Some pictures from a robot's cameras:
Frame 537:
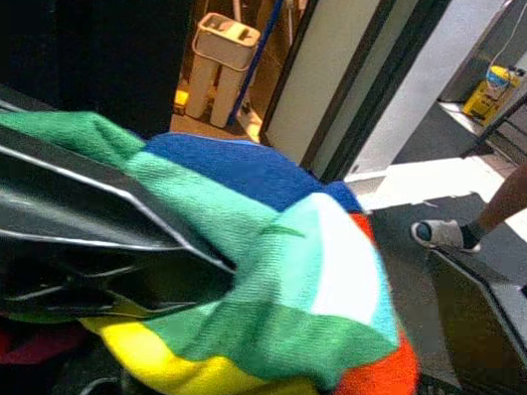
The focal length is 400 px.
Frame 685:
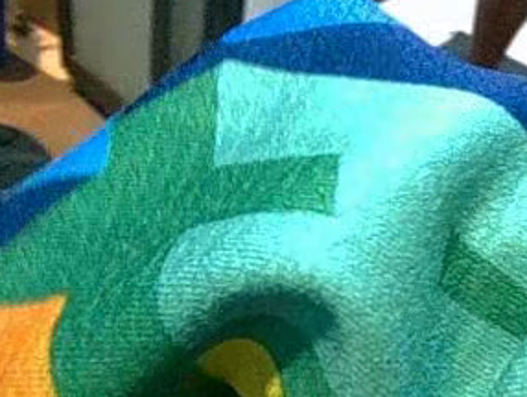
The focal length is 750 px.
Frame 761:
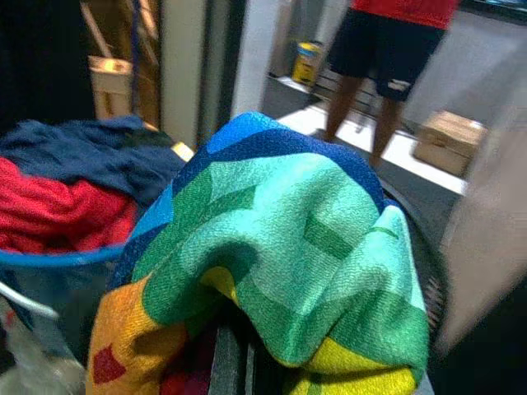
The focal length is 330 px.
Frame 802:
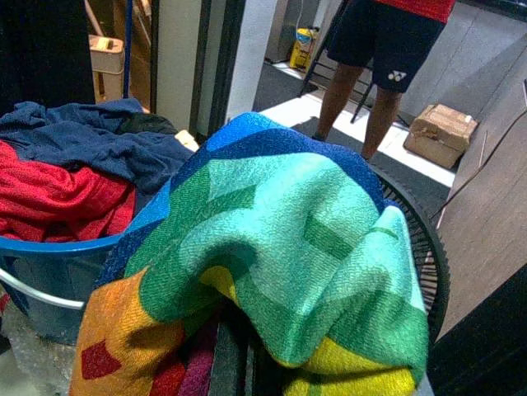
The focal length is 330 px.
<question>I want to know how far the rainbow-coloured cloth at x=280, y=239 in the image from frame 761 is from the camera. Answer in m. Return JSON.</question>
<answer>{"estimate_m": 0.062}</answer>
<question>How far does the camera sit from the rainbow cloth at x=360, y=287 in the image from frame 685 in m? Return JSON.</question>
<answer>{"estimate_m": 0.061}</answer>
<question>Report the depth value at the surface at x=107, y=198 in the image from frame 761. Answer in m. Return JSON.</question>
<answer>{"estimate_m": 0.439}</answer>
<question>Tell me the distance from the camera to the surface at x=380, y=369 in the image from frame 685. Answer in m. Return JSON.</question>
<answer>{"estimate_m": 0.063}</answer>
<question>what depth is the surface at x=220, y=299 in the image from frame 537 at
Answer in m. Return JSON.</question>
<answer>{"estimate_m": 0.077}</answer>
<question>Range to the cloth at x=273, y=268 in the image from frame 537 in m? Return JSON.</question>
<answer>{"estimate_m": 0.069}</answer>
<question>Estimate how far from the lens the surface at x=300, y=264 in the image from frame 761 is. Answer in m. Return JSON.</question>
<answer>{"estimate_m": 0.064}</answer>
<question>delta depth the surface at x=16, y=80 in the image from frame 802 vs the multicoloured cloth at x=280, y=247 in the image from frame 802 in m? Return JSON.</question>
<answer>{"estimate_m": 0.434}</answer>
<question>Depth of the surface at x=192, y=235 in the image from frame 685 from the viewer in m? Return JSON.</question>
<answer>{"estimate_m": 0.066}</answer>
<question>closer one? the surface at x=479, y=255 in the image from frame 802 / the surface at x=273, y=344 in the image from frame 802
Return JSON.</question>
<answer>{"estimate": "surface at x=273, y=344 in the image from frame 802"}</answer>
